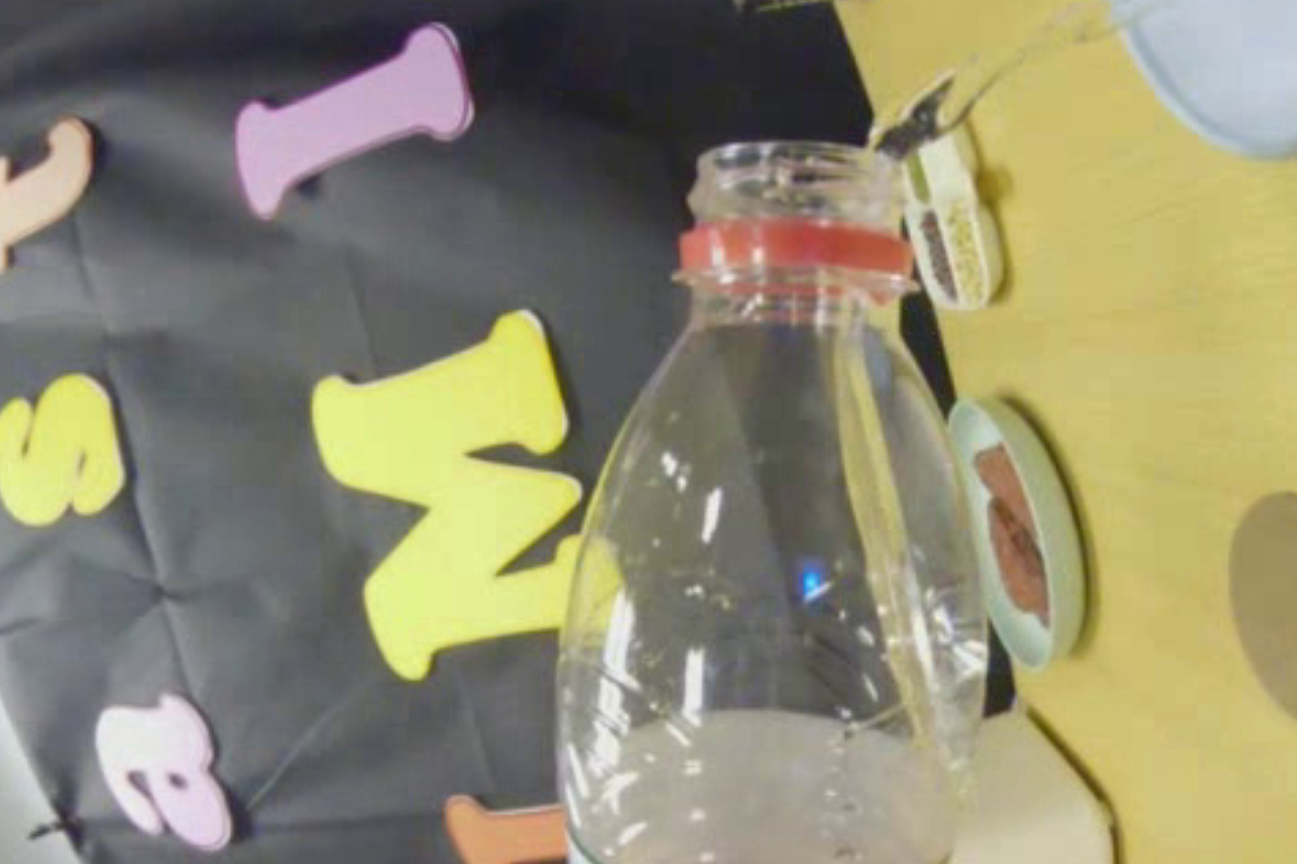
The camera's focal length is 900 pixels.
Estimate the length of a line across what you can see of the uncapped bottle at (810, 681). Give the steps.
True span ≈ 5.3 cm
Endpoints: (558, 681), (969, 681)
Apparent span = 969 − 558 = 411 px
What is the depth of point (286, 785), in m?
1.01
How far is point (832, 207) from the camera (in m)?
0.11
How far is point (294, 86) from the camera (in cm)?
82.5
